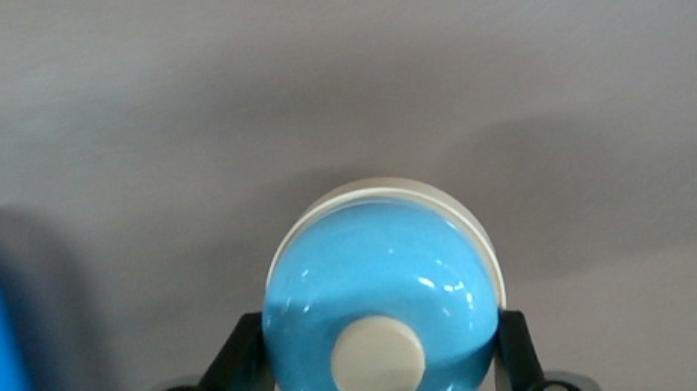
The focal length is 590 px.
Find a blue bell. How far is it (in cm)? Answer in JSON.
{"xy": [382, 343], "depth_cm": 12.3}
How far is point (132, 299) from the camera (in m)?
0.243
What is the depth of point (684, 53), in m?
0.213
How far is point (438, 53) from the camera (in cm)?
21.8
